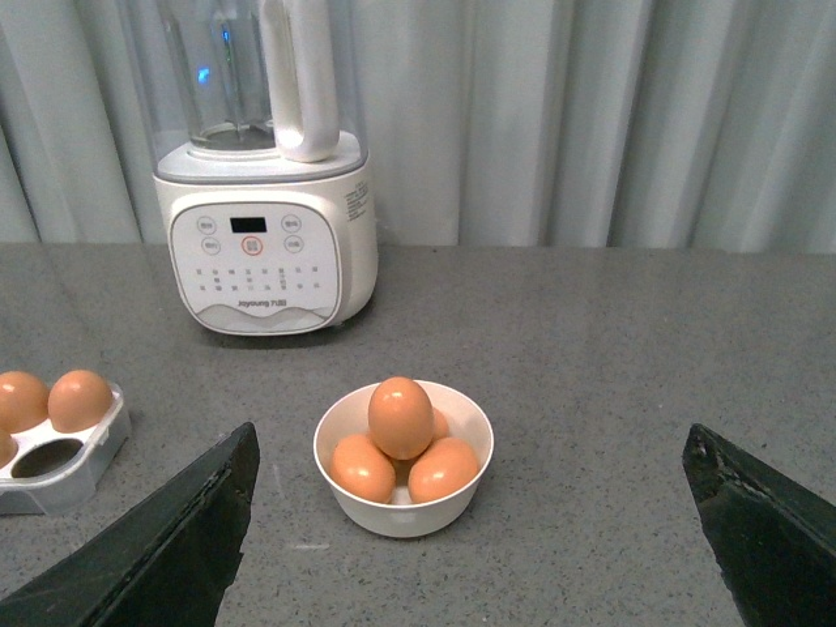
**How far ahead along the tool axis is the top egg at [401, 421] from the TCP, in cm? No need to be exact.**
17 centimetres along the approach axis.

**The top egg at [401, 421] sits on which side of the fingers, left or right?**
That's left.

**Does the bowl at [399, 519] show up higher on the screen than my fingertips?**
No.

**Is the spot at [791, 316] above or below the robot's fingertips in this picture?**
In the picture, the spot at [791, 316] is above the robot's fingertips.

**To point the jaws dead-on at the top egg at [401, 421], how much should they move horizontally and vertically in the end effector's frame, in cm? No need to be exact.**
Go 2 centimetres left and 15 centimetres down.

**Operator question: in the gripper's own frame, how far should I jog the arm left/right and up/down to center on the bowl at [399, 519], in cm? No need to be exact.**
It's 2 centimetres left and 19 centimetres down in the gripper's frame.

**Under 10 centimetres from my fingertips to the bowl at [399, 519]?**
no

